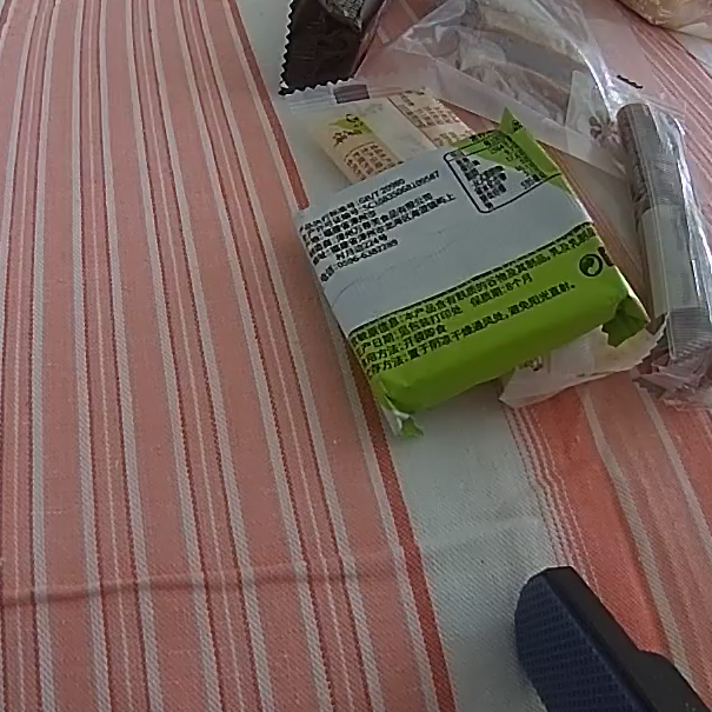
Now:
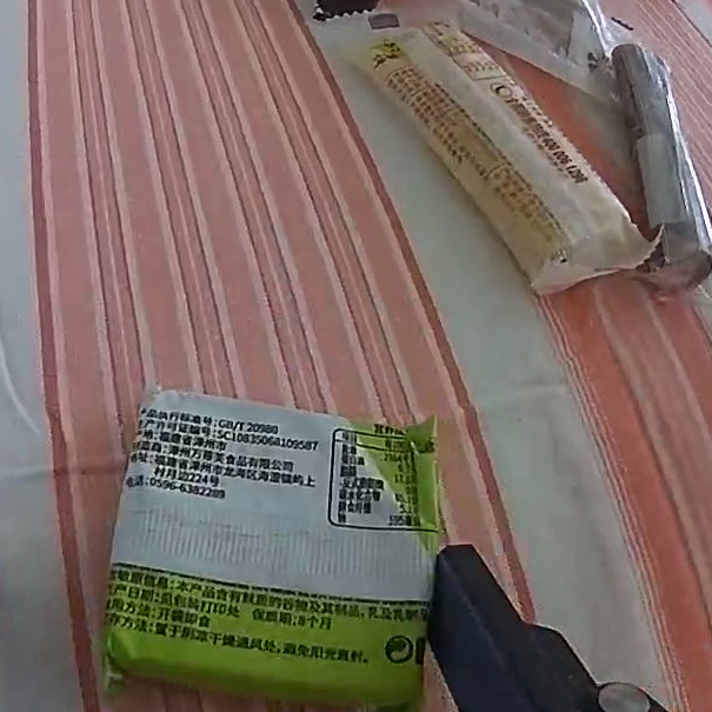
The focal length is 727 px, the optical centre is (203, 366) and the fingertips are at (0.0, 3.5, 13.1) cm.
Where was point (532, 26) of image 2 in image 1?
[523, 90]
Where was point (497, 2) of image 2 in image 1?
[481, 65]
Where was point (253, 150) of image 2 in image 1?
[189, 243]
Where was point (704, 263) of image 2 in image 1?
out of view
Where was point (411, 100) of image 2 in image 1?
[372, 181]
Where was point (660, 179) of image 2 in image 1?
[668, 258]
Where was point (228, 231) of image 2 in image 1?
[149, 335]
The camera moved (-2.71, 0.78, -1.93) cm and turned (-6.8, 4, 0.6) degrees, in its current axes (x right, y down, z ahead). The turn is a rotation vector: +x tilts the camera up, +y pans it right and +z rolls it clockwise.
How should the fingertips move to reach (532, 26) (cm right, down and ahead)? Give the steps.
Match in image 1: (523, 90)
Lens distortion: too large to triangulate
Estimated depth ~ 19.6 cm
Right of the camera ~ 10.5 cm
Down from the camera ~ -10.8 cm
Offset = (right, down, depth) - fingertips = (10.5, -10.8, 19.6) - (0.0, 3.5, 13.1) = (10.5, -14.3, 6.5) cm
Between the fingers? no
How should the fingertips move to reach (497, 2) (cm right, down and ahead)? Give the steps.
Match in image 1: (481, 65)
Lens distortion: too large to triangulate
Estimated depth ~ 19.6 cm
Right of the camera ~ 9.3 cm
Down from the camera ~ -11.5 cm
Offset = (right, down, depth) - fingertips = (9.3, -11.5, 19.6) - (0.0, 3.5, 13.1) = (9.3, -15.0, 6.5) cm
Between the fingers? no
